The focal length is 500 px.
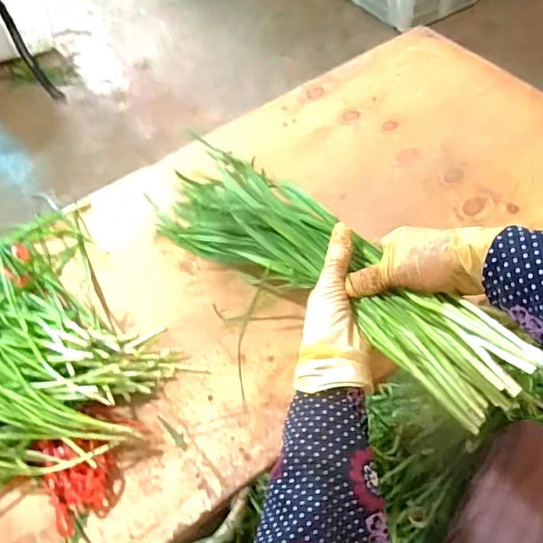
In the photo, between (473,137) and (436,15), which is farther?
(436,15)

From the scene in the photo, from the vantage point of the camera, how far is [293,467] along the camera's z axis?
0.359 meters

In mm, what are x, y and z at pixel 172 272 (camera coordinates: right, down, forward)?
(-118, 5, 635)

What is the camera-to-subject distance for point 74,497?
453 millimetres

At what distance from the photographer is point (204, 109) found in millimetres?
1904

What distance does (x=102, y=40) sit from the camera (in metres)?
2.305

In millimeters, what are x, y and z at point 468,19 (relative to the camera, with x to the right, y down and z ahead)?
(847, -1053, 2220)

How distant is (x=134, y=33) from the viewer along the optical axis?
232.9 centimetres

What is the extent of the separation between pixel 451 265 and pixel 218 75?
1868mm

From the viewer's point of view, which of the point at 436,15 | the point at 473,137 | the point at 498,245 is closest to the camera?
the point at 498,245

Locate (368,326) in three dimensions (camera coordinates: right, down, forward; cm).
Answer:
(8.4, 4.9, 41.9)

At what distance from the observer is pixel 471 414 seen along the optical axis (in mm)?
369

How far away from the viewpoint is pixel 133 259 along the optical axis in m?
0.658

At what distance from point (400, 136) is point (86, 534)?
0.625 meters

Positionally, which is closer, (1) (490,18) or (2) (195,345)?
(2) (195,345)

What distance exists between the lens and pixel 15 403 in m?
0.460

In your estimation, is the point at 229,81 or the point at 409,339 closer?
the point at 409,339

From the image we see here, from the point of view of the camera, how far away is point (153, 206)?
706 millimetres

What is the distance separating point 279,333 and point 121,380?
0.554 ft

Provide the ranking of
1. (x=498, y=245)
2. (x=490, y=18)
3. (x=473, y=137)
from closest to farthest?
(x=498, y=245) < (x=473, y=137) < (x=490, y=18)

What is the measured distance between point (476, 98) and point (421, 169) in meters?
0.169

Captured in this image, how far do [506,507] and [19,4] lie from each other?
7.970 feet

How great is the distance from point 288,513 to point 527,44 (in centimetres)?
250.7
